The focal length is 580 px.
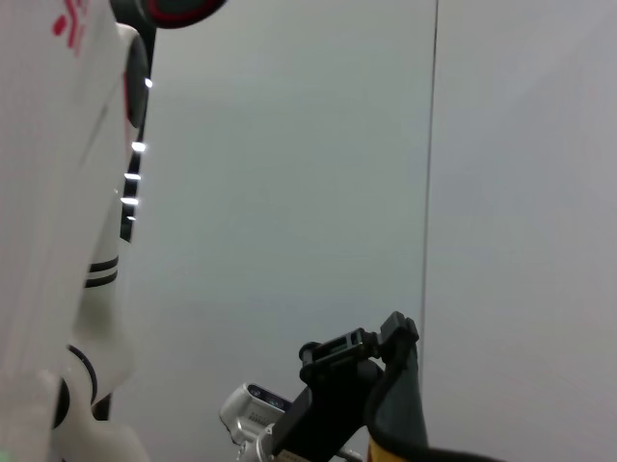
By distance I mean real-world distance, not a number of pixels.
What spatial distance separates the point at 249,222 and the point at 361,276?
17.9cm

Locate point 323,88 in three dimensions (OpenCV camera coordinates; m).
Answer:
(0.012, -0.215, 0.870)

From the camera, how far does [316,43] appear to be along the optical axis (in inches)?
34.52

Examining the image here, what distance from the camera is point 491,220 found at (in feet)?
2.809

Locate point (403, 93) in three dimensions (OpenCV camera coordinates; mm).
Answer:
(132, -208, 875)

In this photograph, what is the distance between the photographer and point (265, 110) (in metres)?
0.861

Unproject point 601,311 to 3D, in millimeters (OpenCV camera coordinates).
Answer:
(408, 113, 841)

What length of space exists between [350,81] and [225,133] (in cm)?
20.2

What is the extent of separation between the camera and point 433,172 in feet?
2.828

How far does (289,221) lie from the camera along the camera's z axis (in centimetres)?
84.3

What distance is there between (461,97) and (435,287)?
288 mm

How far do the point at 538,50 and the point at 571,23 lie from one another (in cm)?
7.1

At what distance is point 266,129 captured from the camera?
857mm

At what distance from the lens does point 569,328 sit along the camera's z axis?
833mm

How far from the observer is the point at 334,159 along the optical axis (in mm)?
858

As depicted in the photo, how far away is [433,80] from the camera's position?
0.882 meters

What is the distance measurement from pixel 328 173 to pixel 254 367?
296mm

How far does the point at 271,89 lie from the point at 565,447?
64.7 centimetres
